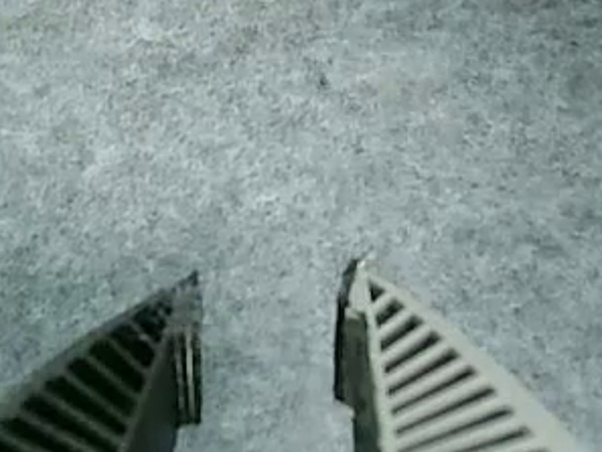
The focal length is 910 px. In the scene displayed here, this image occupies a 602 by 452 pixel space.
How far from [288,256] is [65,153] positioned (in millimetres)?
56

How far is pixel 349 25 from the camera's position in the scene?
198 millimetres

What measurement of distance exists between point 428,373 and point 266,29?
11.5cm

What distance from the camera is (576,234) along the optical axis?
0.570ft

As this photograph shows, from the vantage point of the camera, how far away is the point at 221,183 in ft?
0.62

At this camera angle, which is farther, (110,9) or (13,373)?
(110,9)

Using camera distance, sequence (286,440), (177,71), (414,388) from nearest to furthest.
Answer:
(414,388), (286,440), (177,71)

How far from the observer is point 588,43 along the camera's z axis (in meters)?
0.19

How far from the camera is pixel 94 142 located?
0.645 ft

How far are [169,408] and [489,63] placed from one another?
10.7 cm

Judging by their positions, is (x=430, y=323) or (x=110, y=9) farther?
(x=110, y=9)

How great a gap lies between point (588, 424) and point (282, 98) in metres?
0.09

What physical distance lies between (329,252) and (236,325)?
23 millimetres

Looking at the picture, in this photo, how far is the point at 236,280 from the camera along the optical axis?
179 millimetres

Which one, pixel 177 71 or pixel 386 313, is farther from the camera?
pixel 177 71

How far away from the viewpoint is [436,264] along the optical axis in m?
0.17

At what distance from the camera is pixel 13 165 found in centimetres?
19.8

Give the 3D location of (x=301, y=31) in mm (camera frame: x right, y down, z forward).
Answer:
(0, -43, 200)

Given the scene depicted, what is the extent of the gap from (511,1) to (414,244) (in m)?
0.06

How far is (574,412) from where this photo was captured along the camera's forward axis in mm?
162

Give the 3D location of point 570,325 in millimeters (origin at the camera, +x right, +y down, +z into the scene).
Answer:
(48, 17, 168)

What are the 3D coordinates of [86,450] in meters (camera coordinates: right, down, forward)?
(-0.023, 0.024, 0.098)

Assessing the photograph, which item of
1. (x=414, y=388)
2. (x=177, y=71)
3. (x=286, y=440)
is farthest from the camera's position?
(x=177, y=71)
